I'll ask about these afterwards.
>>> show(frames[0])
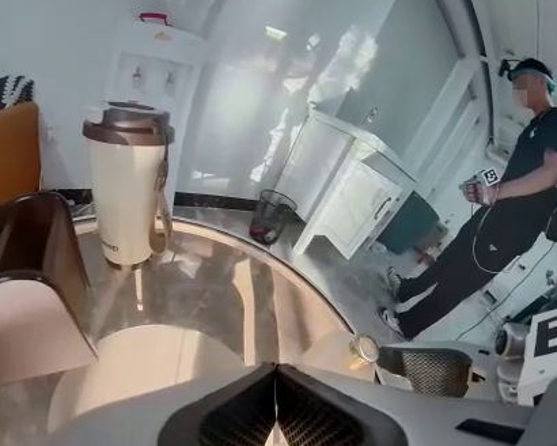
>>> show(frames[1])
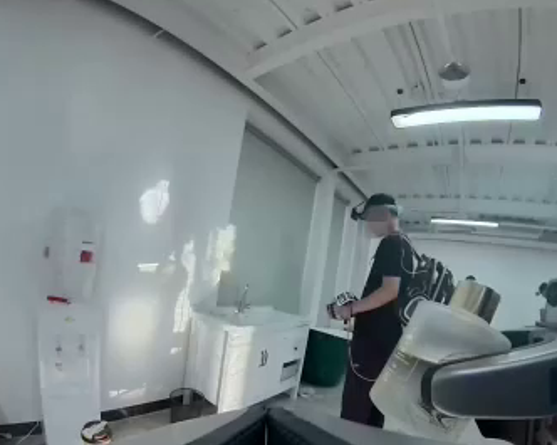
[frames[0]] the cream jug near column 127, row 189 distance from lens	0.17 m.
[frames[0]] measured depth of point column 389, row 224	1.98 m.
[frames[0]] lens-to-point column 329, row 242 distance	1.63 m.
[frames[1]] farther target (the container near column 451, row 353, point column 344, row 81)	Point column 344, row 81.
